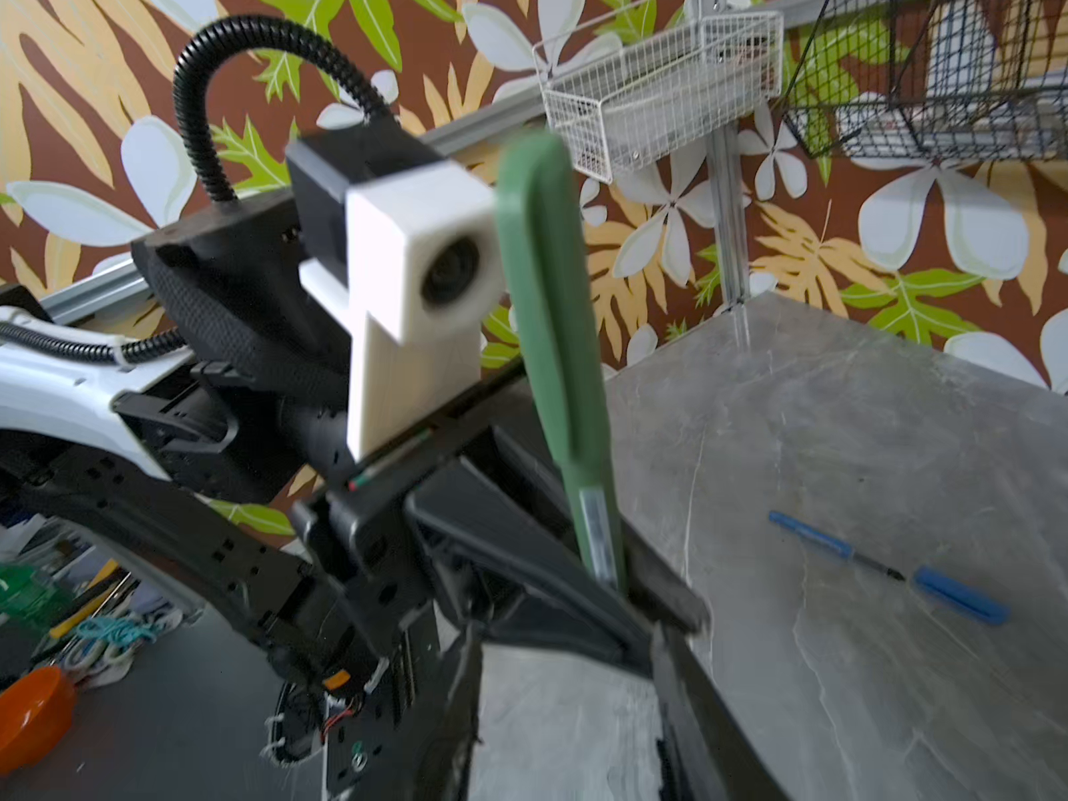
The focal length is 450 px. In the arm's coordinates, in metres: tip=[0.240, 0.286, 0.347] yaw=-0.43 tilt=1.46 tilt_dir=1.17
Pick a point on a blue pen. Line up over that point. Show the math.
Blue pen: pixel (822, 541)
Going straight down, the gripper lands: below the image
Error right in the image: about 0.166 m
Error up in the image: about 0.247 m
Image right, in the arm's axes = (cos(yaw), sin(yaw)) = (cos(-0.43), sin(-0.43)) = (0.909, -0.417)
Image up, in the arm's axes = (-sin(yaw), cos(yaw)) = (0.417, 0.909)
Move = error right * image right + error up * image up = 0.166 * (0.909, -0.417) + 0.247 * (0.417, 0.909) = (0.254, 0.155) m
Goal = tip + move = (0.240, 0.286) + (0.254, 0.155) = (0.494, 0.441) m
Length of the move = sqrt(0.254^2 + 0.155^2) = 0.298 m
Lined up to begin with (within 0.02 m)? 0.298 >= 0.02, so no
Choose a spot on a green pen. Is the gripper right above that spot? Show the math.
Green pen: pixel (549, 312)
Going straight down, the gripper lands: below the image
Error right in the image: about 0.017 m
Error up in the image: about 0.018 m
Image right, in the arm's axes = (cos(yaw), sin(yaw)) = (cos(-0.43), sin(-0.43)) = (0.909, -0.417)
Image up, in the arm's axes = (-sin(yaw), cos(yaw)) = (0.417, 0.909)
Move = error right * image right + error up * image up = 0.017 * (0.909, -0.417) + 0.018 * (0.417, 0.909) = (0.023, 0.009) m
Goal = tip + move = (0.240, 0.286) + (0.023, 0.009) = (0.263, 0.295) m
Length of the move = sqrt(0.023^2 + 0.009^2) = 0.025 m
Lined up (within 0.02 m)? 0.025 >= 0.02, so no
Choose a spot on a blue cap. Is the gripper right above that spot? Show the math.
Blue cap: pixel (962, 604)
Going straight down, the gripper lands: below the image
Error right in the image: about 0.239 m
Error up in the image: about 0.170 m
Image right, in the arm's axes = (cos(yaw), sin(yaw)) = (cos(-0.43), sin(-0.43)) = (0.909, -0.417)
Image up, in the arm's axes = (-sin(yaw), cos(yaw)) = (0.417, 0.909)
Move = error right * image right + error up * image up = 0.239 * (0.909, -0.417) + 0.170 * (0.417, 0.909) = (0.288, 0.055) m
Goal = tip + move = (0.240, 0.286) + (0.288, 0.055) = (0.528, 0.341) m
Length of the move = sqrt(0.288^2 + 0.055^2) = 0.293 m
Lined up (within 0.02 m)? 0.293 >= 0.02, so no
